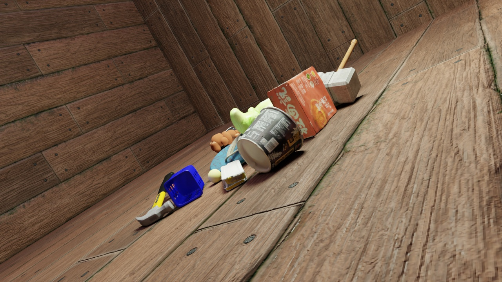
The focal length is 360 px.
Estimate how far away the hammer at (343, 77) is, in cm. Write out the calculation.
Edges: (350, 42), (355, 99)
Actual size parallel to the image plane ≈ 19.5 cm
Size in pixels = sqrt((355 - 350)^2 + (99 - 42)^2) = 57 px
Depth = focal length * actual size / size in pixels = 360 * 19.5 / 57 = 123.2 cm
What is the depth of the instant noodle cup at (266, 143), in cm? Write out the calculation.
Edges: (242, 158), (293, 119)
Actual size parallel to the image plane ≈ 15.4 cm
Size in pixels = sqrt((293 - 242)^2 + (158 - 119)^2) = 64 px
Depth = focal length * actual size / size in pixels = 360 * 15.4 / 64 = 86.6 cm
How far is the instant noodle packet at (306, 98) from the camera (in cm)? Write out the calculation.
Edges: (289, 79), (319, 131)
Actual size parallel to the image plane ≈ 17.2 cm
Size in pixels = sqrt((319 - 289)^2 + (131 - 79)^2) = 60 px
Depth = focal length * actual size / size in pixels = 360 * 17.2 / 60 = 103.2 cm
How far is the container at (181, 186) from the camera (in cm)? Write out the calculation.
Edges: (169, 196), (201, 177)
Actual size parallel to the image plane ≈ 10.7 cm
Size in pixels = sqrt((201 - 169)^2 + (196 - 177)^2) = 37 px
Depth = focal length * actual size / size in pixels = 360 * 10.7 / 37 = 104.1 cm
